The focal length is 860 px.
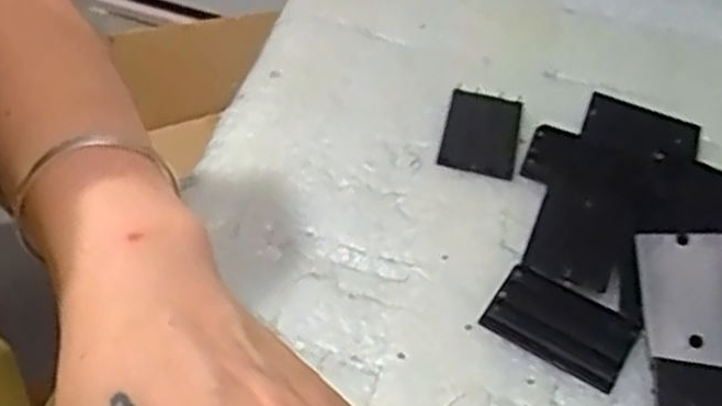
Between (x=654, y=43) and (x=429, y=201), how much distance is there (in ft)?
0.61

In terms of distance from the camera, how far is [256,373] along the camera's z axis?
0.24 meters

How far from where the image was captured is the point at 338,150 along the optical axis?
39.7cm

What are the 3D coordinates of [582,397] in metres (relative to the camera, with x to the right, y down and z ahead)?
(0.082, 0.072, 0.320)

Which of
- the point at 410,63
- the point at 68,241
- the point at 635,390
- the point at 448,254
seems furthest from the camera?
the point at 410,63

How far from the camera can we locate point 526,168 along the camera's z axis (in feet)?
1.32

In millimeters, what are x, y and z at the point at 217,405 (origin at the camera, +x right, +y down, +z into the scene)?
(-38, 53, 226)

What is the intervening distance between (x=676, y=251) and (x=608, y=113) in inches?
4.12

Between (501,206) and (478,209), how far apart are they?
10mm

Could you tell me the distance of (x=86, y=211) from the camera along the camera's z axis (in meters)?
0.26

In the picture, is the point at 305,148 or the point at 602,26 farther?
the point at 602,26

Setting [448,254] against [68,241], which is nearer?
[68,241]

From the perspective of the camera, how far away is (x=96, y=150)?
0.931 ft

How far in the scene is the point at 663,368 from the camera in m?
0.32

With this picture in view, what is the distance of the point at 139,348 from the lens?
234 mm

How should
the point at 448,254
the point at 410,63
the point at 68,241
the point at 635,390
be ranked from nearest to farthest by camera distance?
the point at 68,241 → the point at 635,390 → the point at 448,254 → the point at 410,63

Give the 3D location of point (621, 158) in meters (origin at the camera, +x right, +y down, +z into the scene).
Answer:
(0.120, -0.020, 0.399)

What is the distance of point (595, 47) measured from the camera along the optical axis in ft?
1.55

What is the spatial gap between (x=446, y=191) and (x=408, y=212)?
0.02 meters

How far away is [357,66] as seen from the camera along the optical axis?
1.453 feet

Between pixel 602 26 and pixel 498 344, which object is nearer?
pixel 498 344

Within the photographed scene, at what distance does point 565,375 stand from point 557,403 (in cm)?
1.2

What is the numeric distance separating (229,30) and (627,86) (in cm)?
114.0
